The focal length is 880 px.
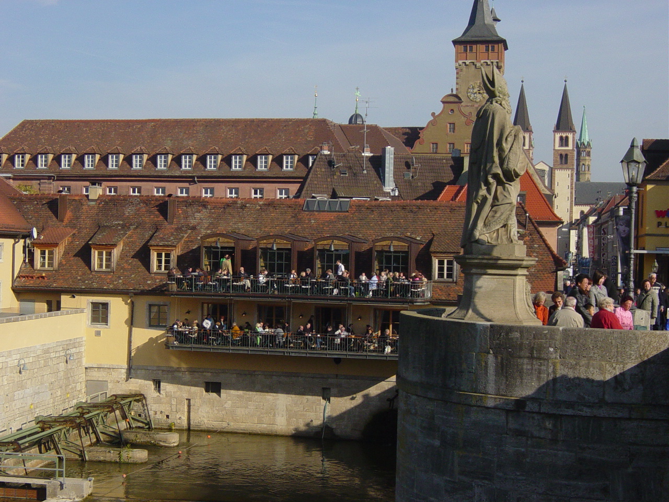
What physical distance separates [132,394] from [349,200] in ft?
40.5

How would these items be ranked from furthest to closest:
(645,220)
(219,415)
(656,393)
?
1. (645,220)
2. (219,415)
3. (656,393)

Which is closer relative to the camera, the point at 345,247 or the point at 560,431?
the point at 560,431

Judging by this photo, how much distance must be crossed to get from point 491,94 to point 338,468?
19.7m

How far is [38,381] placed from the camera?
31953 millimetres

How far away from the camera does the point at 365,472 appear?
30.0 metres

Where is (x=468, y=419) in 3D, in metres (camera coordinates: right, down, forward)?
(1.80, 2.26, 11.91)

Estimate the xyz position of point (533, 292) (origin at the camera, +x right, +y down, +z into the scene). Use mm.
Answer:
(7650, 1574, 33938)

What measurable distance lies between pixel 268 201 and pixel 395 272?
25.2 ft

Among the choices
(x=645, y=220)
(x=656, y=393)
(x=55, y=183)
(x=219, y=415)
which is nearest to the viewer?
(x=656, y=393)

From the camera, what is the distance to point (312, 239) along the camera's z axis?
118ft

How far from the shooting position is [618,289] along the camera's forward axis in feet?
74.1

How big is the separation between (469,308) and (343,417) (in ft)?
71.3

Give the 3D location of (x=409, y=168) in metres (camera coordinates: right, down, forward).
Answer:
(4.97, -5.49, 58.62)

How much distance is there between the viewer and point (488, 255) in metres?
12.7

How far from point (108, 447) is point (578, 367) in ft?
79.7

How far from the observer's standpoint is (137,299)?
1396 inches

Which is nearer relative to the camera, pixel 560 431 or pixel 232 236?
pixel 560 431

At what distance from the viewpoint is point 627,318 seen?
1362 centimetres

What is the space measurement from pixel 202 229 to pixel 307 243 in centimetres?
499

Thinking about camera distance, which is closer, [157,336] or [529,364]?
[529,364]

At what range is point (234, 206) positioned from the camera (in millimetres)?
38719

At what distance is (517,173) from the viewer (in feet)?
41.9
